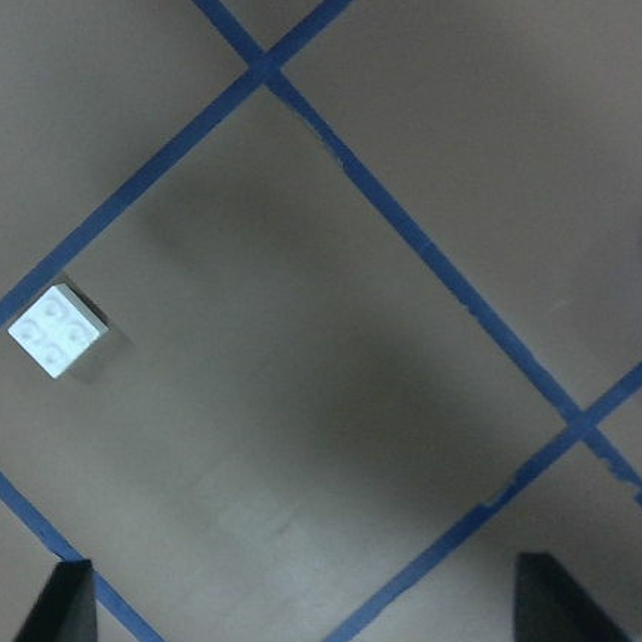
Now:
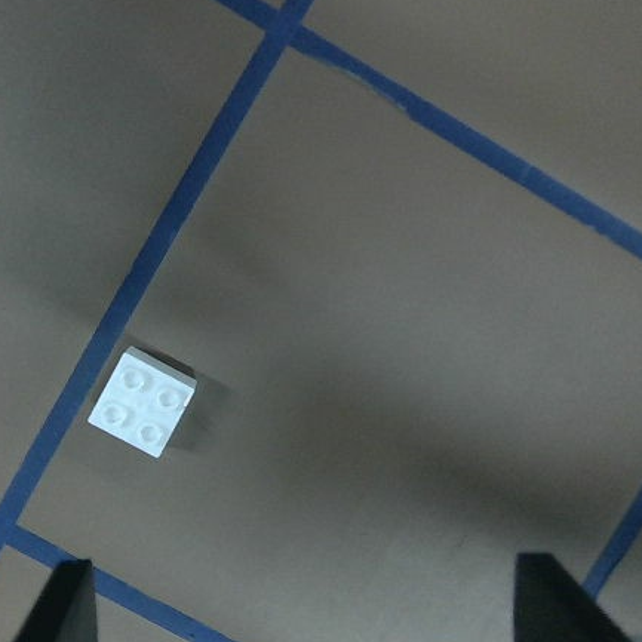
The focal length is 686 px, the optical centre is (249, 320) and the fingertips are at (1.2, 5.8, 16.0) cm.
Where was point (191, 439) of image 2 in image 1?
[87, 373]
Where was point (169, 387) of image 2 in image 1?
[80, 325]
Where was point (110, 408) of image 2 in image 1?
[28, 326]
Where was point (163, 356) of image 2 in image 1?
[86, 298]
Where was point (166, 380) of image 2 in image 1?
[79, 318]
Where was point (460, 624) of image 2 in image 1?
[262, 597]
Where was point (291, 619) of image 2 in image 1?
[126, 546]
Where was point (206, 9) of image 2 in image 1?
[208, 33]
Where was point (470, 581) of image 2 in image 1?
[281, 564]
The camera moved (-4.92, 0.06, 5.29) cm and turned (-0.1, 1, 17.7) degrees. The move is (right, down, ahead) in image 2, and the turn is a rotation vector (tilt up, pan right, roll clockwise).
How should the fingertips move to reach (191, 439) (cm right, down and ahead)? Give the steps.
Match in image 1: (87, 373)
Lens distortion: small
With the camera's turn undone = (87, 373) rotated by (0.1, -1, -17.7) degrees = (98, 421)
Shift in x = 98 - 191 = -93 px
Pixels from centre = 98 - 249 = -151 px
Depth = (focal length * move right - pixels from centre * move ahead) / shift = (686 * (-4.92) - (-151) * 5.29) / (-93) = (-3375.12 - (-798.79)) / (-93) = -2576.33 / (-93) = 27.7 cm
Right of the camera = (x - centre x) * depth / focal length = (191 - 249) * 27.7 / 686 = -2.3 cm
Down from the camera = (y - centre y) * depth / focal length = (439 - 320) * 27.7 / 686 = 4.8 cm
From the fingertips = (right, down, depth) - fingertips = (-2.3, 4.8, 27.7) - (1.2, 5.8, 16.0) = (-3.5, -1.0, 11.7) cm
Is that point where the fingertips would close? no
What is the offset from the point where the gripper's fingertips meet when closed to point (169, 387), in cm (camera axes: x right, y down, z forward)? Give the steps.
Match in image 1: (80, 325)
Lens distortion: small
With the camera's turn undone = (80, 325) rotated by (0.1, -1, -17.7) degrees = (77, 377)
Shift in x = 77 - 169 = -92 px
Pixels from centre = 77 - 249 = -172 px
Depth = (focal length * move right - pixels from centre * move ahead) / shift = (686 * (-4.92) - (-172) * 5.29) / (-92) = (-3375.12 - (-909.88)) / (-92) = -2465.24 / (-92) = 26.8 cm
Right of the camera = (x - centre x) * depth / focal length = (169 - 249) * 26.8 / 686 = -3.1 cm
Down from the camera = (y - centre y) * depth / focal length = (387 - 320) * 26.8 / 686 = 2.6 cm
From the fingertips = (right, down, depth) - fingertips = (-3.1, 2.6, 26.8) - (1.2, 5.8, 16.0) = (-4.3, -3.2, 10.8) cm
Is that point where the fingertips would close? no
